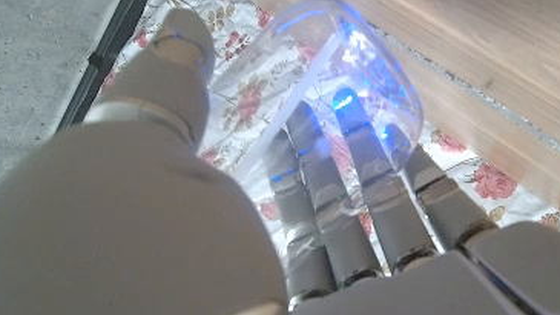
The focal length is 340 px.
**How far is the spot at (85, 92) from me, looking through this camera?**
34.9 inches

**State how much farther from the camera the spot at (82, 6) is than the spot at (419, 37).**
22.8 inches

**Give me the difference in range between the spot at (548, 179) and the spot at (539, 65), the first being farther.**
6.3 inches

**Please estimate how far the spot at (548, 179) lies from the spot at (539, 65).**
9.1 inches

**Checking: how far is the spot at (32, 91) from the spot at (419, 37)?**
33.2 inches

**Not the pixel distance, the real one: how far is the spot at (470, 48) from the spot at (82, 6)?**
32.5 inches

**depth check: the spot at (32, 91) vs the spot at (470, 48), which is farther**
the spot at (32, 91)

